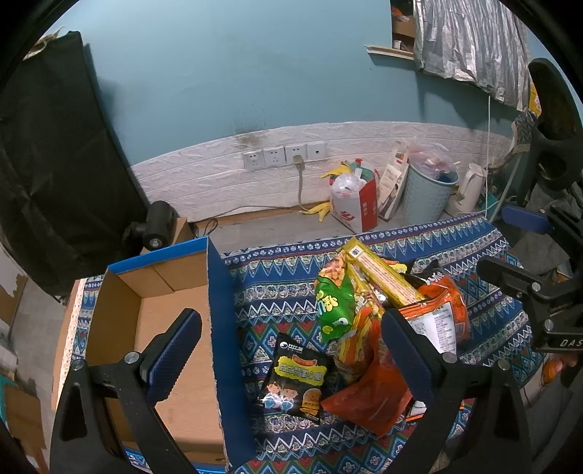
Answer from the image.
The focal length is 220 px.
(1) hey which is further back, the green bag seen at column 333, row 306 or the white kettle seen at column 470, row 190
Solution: The white kettle.
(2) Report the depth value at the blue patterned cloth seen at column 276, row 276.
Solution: 0.378 meters.
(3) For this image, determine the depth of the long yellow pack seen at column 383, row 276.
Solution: 0.316 meters.
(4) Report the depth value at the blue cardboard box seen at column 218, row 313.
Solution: 0.258 meters.
